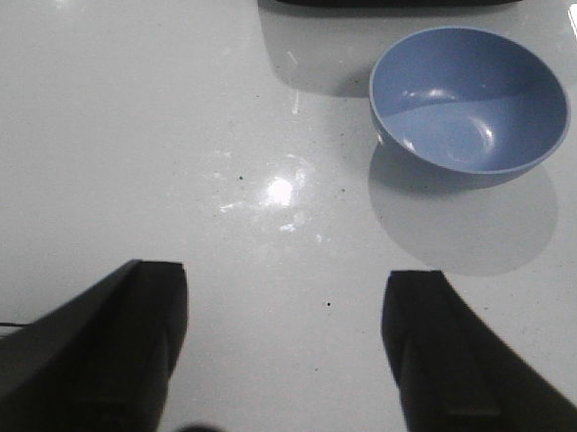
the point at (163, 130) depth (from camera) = 39 cm.
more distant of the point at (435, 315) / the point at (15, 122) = The point at (15, 122).
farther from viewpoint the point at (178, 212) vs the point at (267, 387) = The point at (178, 212).
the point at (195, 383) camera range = 30 cm.
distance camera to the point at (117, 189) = 36 cm.
